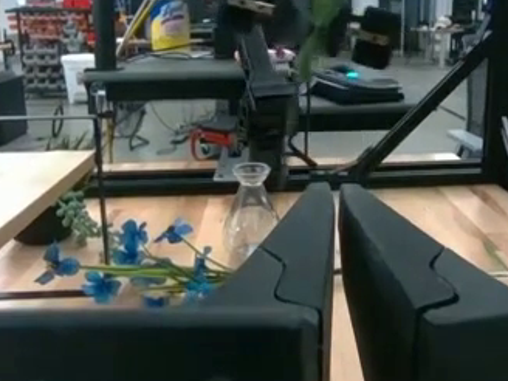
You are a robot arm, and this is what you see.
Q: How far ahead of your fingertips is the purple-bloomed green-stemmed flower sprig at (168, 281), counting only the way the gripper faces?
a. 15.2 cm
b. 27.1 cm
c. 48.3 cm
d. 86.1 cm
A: b
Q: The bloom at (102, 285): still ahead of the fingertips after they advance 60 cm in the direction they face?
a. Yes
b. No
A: b
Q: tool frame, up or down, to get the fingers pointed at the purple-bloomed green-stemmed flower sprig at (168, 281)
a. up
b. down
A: b
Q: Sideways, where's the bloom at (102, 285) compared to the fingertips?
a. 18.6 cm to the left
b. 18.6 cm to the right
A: a
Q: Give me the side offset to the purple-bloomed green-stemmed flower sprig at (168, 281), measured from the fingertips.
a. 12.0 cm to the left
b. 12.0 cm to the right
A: a
